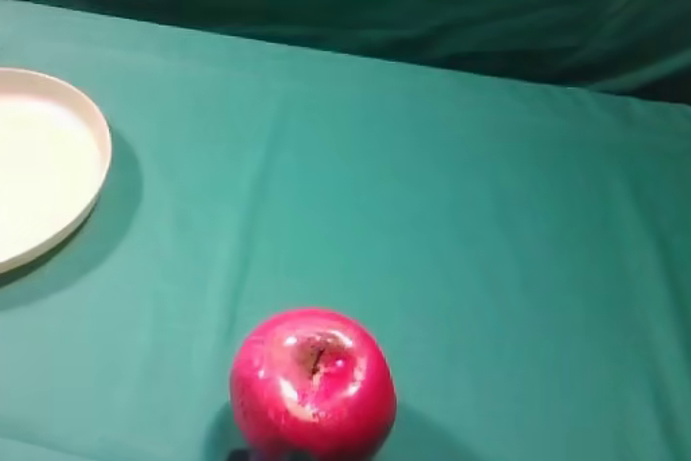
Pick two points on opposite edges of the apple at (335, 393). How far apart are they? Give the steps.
Real size ~ 7.4 cm
Edge pixels: (231, 369), (395, 407)
Size in pixels = sqrt((395 - 231)**2 + (407 - 369)**2) = 168 px
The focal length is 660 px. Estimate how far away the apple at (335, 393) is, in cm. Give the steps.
Depth = focal length * real size / size in pixels = 660 * 7.4 / 168 = 29.1 cm
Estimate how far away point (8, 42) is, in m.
0.529
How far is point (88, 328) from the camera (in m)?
0.379
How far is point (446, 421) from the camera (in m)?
0.346
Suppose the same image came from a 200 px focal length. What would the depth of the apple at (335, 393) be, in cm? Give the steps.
Depth = focal length * real size / size in pixels = 200 * 7.4 / 168 = 8.8 cm
